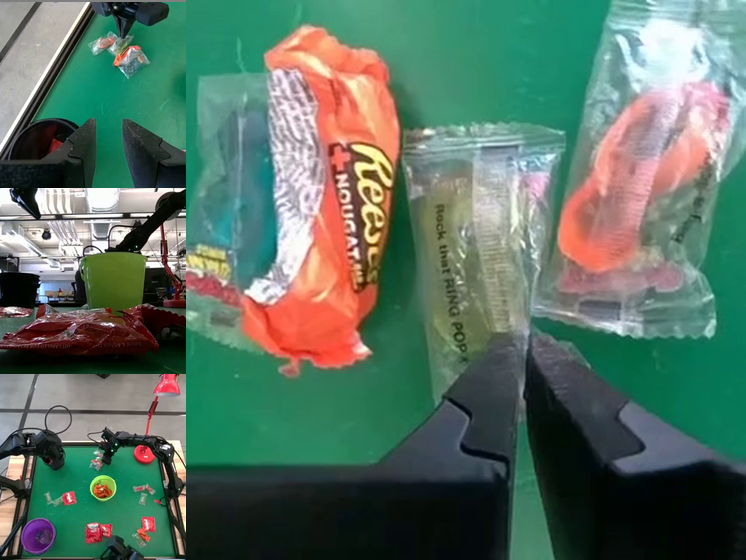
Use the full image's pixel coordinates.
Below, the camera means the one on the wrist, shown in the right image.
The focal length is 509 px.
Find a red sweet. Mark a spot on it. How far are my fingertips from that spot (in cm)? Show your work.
Where the fingertips would meet: pixel (532, 364), depth ≈ 10.9 cm
Red sweet: pixel (656, 185), depth ≈ 10.7 cm
Ahead = object depth − fingertip depth = 10.7 − 10.9 = -0.2 cm
Right of the fingertips ≈ 2.6 cm
Down from the fingertips ≈ -3.8 cm
Total distance = √(ahead² + right² + down²) = √((-0.2)² + 2.6² + (-3.8)²) = 4.6 cm
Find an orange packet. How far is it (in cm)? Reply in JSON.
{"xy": [329, 187], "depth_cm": 11.2}
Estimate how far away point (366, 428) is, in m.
0.130
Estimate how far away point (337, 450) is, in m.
0.131
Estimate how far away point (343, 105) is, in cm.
11.3
